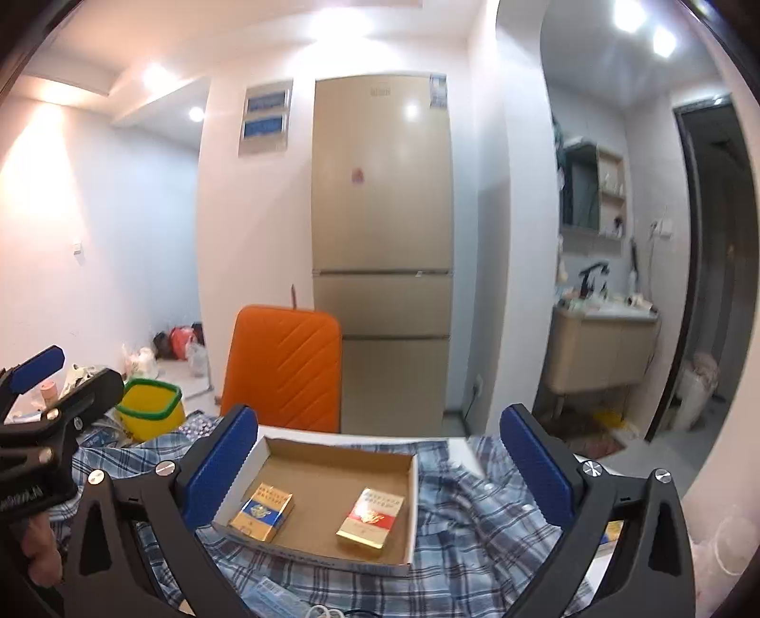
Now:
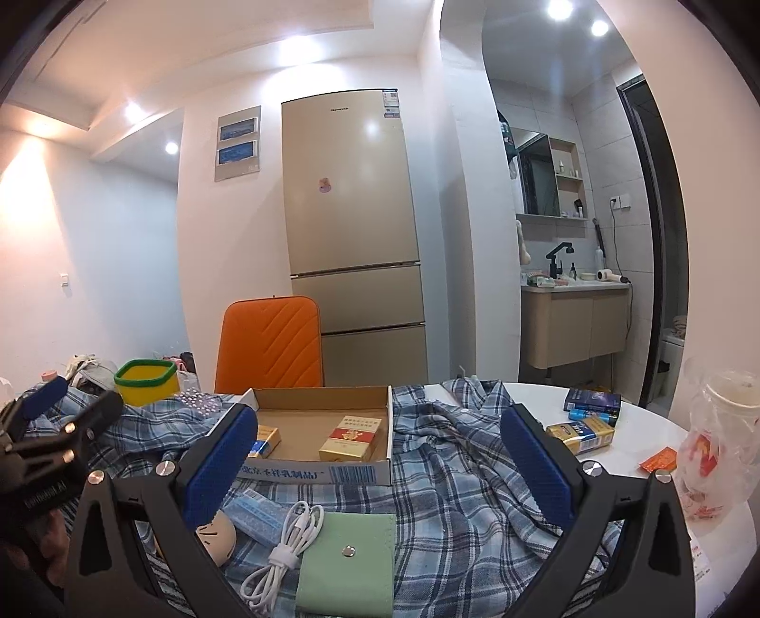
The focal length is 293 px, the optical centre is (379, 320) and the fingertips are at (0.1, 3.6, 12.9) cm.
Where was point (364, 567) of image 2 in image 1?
out of view
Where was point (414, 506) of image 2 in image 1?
[428, 606]
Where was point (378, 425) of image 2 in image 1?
[400, 505]
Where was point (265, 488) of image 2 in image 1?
[279, 566]
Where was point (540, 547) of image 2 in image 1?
out of view
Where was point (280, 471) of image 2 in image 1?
[297, 556]
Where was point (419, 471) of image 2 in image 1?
[436, 562]
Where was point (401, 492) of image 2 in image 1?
[417, 591]
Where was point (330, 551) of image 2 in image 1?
out of view
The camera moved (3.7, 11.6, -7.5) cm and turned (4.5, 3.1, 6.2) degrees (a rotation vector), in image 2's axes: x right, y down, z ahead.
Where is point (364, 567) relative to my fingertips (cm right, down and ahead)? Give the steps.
In image 1: out of view, so can't triangulate
Depth by eye: about 15.7 cm
Right of the camera: about -1.1 cm
Down from the camera: about 18.1 cm
Offset = (right, down, depth) - fingertips = (-1.1, 18.1, 15.7) - (0.1, 3.6, 12.9) = (-1.2, 14.5, 2.8) cm
Between the fingers? no
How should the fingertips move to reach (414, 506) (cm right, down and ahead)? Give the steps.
In image 1: (428, 606)
Lens distortion: too large to triangulate
Depth by eye: about 23.8 cm
Right of the camera: about 3.4 cm
Down from the camera: about 17.8 cm
Offset = (right, down, depth) - fingertips = (3.4, 17.8, 23.8) - (0.1, 3.6, 12.9) = (3.3, 14.2, 10.9) cm
Between the fingers? no
